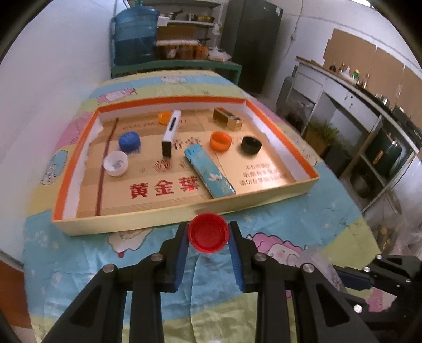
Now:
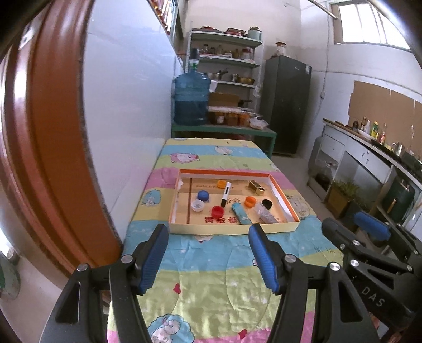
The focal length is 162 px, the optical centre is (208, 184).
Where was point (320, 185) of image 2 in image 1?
[292, 125]
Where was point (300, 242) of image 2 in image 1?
[318, 214]
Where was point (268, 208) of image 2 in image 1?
[254, 152]
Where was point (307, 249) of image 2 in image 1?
[332, 227]
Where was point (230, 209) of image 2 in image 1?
[183, 159]
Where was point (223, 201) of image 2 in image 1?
[165, 145]
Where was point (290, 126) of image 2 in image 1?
[255, 65]
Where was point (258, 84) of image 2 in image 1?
[218, 22]
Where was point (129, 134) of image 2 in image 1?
out of view
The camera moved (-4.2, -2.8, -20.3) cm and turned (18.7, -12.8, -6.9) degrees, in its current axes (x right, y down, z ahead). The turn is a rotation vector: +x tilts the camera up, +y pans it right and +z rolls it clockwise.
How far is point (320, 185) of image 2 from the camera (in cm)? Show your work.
Match in image 1: (292, 125)
Lens distortion: too large to triangulate
Estimated depth ≈ 137.4 cm
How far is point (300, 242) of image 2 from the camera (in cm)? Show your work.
Match in image 1: (318, 214)
Lens distortion: too large to triangulate
Estimated depth ≈ 31.9 cm
